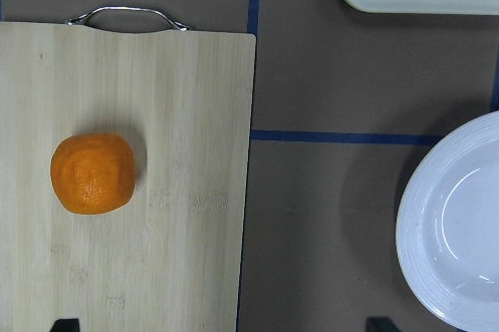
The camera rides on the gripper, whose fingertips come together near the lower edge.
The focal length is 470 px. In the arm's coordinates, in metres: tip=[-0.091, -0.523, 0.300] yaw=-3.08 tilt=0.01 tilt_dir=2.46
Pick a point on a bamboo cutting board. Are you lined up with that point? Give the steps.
Bamboo cutting board: pixel (147, 271)
Where the gripper would land: (195, 185)
Offset right in the picture ≈ -0.050 m
Offset up in the picture ≈ -0.086 m
Picture right, in the arm's axes = (cos(yaw), sin(yaw)) = (cos(-3.08), sin(-3.08)) = (-0.998, -0.062)
Picture up, in the arm's axes = (-sin(yaw), cos(yaw)) = (0.062, -0.998)
Move = offset right · picture right + offset up · picture up = -0.050 · (-0.998, -0.062) + (-0.086) · (0.062, -0.998) = (0.045, 0.089) m
New position = tip + move = (-0.091, -0.523) + (0.045, 0.089) = (-0.046, -0.434) m
Distance to move = √(0.045² + 0.089²) = 0.100 m
Lined up (within 0.02 m)? 0.100 ≥ 0.02, so no
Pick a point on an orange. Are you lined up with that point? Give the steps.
Orange: pixel (91, 166)
Where the gripper would land: (195, 185)
Offset right in the picture ≈ -0.087 m
Offset up in the picture ≈ 0.030 m
Picture right, in the arm's axes = (cos(yaw), sin(yaw)) = (cos(-3.08), sin(-3.08)) = (-0.998, -0.062)
Picture up, in the arm's axes = (-sin(yaw), cos(yaw)) = (0.062, -0.998)
Move = offset right · picture right + offset up · picture up = -0.087 · (-0.998, -0.062) + 0.030 · (0.062, -0.998) = (0.089, -0.025) m
New position = tip + move = (-0.091, -0.523) + (0.089, -0.025) = (-0.002, -0.548) m
Distance to move = √(0.089² + (-0.025)²) = 0.092 m
Lined up (within 0.02 m)? 0.092 ≥ 0.02, so no
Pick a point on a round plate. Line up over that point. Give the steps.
Round plate: pixel (448, 227)
Where the gripper would land: (195, 185)
Offset right in the picture ≈ 0.252 m
Offset up in the picture ≈ -0.047 m
Picture right, in the arm's axes = (cos(yaw), sin(yaw)) = (cos(-3.08), sin(-3.08)) = (-0.998, -0.062)
Picture up, in the arm's axes = (-sin(yaw), cos(yaw)) = (0.062, -0.998)
Move = offset right · picture right + offset up · picture up = 0.252 · (-0.998, -0.062) + (-0.047) · (0.062, -0.998) = (-0.254, 0.031) m
New position = tip + move = (-0.091, -0.523) + (-0.254, 0.031) = (-0.345, -0.492) m
Distance to move = √((-0.254)² + 0.031²) = 0.256 m
Already lined up (within 0.02 m)? 0.256 ≥ 0.02, so no
